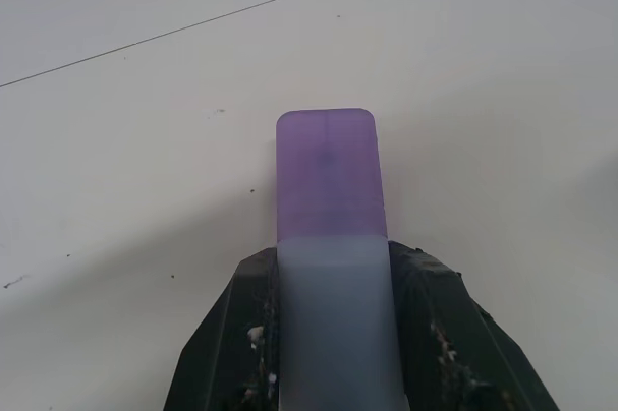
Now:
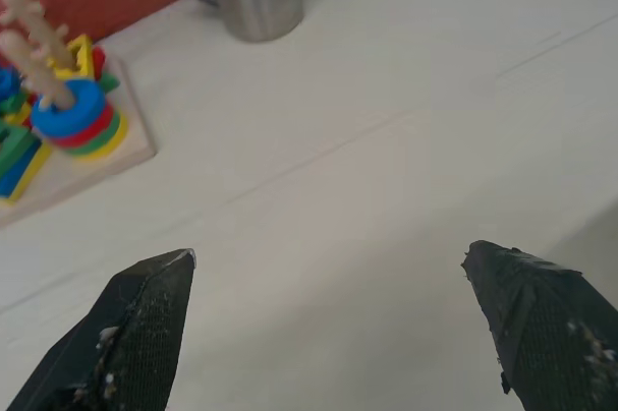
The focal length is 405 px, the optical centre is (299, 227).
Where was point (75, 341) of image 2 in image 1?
on the gripper
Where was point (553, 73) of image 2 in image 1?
out of view
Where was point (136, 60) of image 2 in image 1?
out of view
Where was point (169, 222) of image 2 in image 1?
out of view
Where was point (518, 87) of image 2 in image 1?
out of view
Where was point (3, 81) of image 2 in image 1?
out of view
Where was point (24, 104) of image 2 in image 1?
out of view
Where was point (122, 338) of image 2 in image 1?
on the gripper
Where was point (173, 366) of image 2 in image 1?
on the gripper
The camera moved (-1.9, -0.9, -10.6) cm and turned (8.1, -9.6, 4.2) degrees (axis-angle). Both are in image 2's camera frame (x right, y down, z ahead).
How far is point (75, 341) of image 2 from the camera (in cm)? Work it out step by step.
Match in image 1: it moves with the camera, so can't triangulate
Estimated depth ≈ 6.3 cm
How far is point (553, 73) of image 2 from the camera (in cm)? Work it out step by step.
Match in image 1: out of view, so can't triangulate
Estimated depth ≈ 26.1 cm
